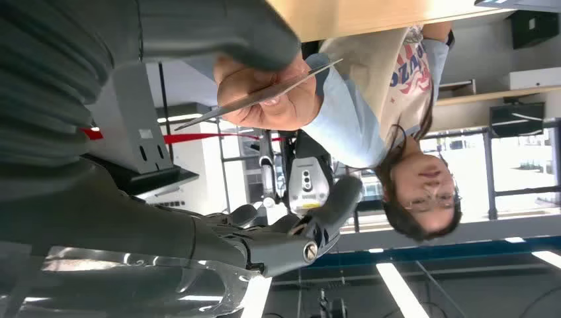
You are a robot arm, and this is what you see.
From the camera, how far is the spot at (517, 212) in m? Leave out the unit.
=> 4.34
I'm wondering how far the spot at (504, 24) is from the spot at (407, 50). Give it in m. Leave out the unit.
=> 2.50
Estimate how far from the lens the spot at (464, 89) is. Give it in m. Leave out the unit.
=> 2.24
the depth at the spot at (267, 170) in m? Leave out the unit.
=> 1.90
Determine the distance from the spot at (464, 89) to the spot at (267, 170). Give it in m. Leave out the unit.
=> 1.71
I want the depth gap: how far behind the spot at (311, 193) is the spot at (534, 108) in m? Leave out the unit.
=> 0.51
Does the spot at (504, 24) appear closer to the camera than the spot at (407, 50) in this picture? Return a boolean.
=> false
